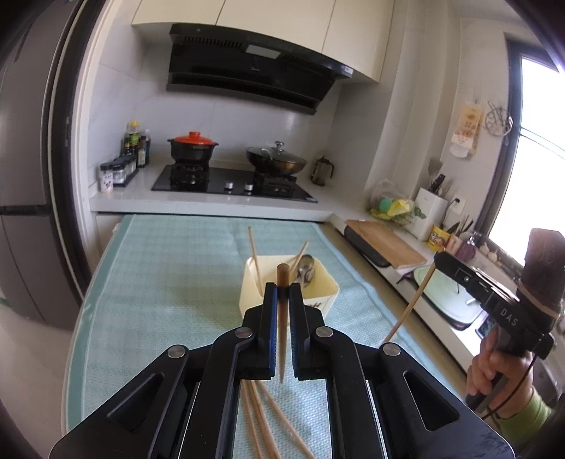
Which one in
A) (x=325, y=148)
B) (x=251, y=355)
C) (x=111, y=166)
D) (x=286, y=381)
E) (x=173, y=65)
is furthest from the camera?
(x=325, y=148)

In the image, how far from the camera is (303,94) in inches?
41.23

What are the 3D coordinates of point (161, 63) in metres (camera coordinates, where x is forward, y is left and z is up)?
(0.791, 0.658, 0.939)

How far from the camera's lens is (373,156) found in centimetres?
100.4

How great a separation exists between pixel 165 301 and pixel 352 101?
54.10 inches

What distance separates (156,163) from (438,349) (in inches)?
59.32

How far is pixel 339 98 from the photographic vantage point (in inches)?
48.13

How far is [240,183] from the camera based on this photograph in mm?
1024

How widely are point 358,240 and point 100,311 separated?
83.3cm

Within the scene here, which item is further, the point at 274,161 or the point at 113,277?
the point at 274,161

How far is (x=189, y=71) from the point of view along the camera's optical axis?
0.786 meters

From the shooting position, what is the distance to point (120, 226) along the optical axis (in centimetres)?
58.4

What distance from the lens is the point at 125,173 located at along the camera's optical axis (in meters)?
0.719

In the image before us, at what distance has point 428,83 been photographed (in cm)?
75.4

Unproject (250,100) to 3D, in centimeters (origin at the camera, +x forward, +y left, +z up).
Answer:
(105.8, 17.2, 75.3)

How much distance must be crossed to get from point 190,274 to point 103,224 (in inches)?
19.45

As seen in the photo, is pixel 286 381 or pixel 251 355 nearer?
pixel 251 355

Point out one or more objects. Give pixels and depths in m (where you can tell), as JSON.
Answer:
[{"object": "brown chopstick", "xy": [283, 318], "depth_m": 0.117}, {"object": "cream utensil box", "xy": [318, 295]}, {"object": "wok", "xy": [276, 159], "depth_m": 0.935}, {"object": "teal mat", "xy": [170, 290], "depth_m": 0.440}, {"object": "gas hob", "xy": [233, 182]}, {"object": "wooden cutting board", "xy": [387, 244], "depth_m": 0.743}]
